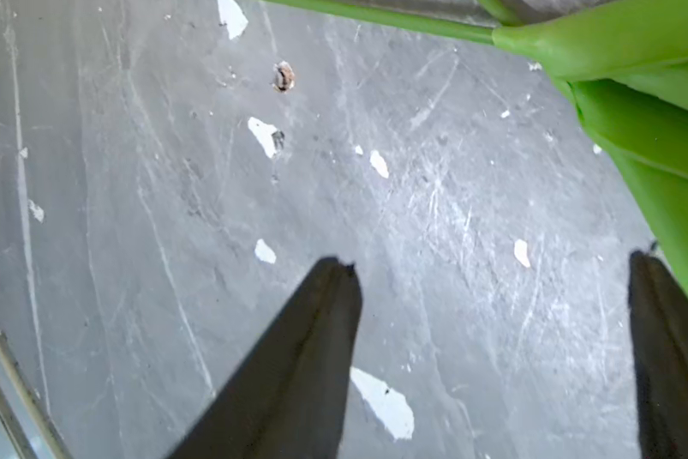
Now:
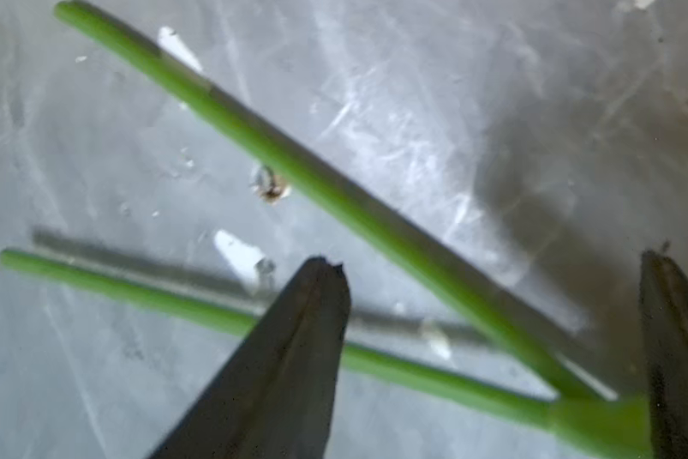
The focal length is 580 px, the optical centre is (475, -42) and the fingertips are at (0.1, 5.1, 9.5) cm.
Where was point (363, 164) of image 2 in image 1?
[337, 57]
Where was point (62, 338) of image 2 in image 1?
[149, 211]
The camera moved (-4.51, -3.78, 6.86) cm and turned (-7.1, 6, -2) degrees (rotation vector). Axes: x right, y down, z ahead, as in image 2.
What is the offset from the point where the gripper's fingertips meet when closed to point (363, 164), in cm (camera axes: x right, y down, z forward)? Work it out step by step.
In image 1: (337, 57)
Lens distortion: small
With the camera's turn undone = (337, 57) rotated by (7.1, -6, 2) degrees = (271, -20)
Shift in y = -20 - 164 = -184 px
Pixels from centre = -20 - (-42) = 22 px
Depth = (focal length * move down - pixels from centre * move ahead) / shift = (580 * (-3.78) - 22 * 6.86) / (-184) = (-2192.4 - 150.92) / (-184) = -2343.32 / (-184) = 12.7 cm
Right of the camera ≈ -2.5 cm
Down from the camera ≈ 4.2 cm
From the fingertips = (right, down, depth) - fingertips = (-2.5, 4.2, 12.7) - (0.1, 5.1, 9.5) = (-2.6, -0.9, 3.2) cm
Between the fingers? no
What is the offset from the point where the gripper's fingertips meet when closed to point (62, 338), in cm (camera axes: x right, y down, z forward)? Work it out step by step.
In image 1: (149, 211)
Lens distortion: small
With the camera's turn undone = (149, 211) rotated by (7.1, -6, 2) degrees = (73, 131)
Shift in y = 131 - 338 = -207 px
Pixels from centre = 131 - (-42) = 173 px
Depth = (focal length * move down - pixels from centre * move ahead) / shift = (580 * (-3.78) - 173 * 6.86) / (-207) = (-2192.4 - 1186.78) / (-207) = -3379.18 / (-207) = 16.3 cm
Right of the camera ≈ -11.7 cm
Down from the camera ≈ 10.0 cm
From the fingertips = (right, down, depth) - fingertips = (-11.7, 10.0, 16.3) - (0.1, 5.1, 9.5) = (-11.8, 4.9, 6.8) cm
Between the fingers? no
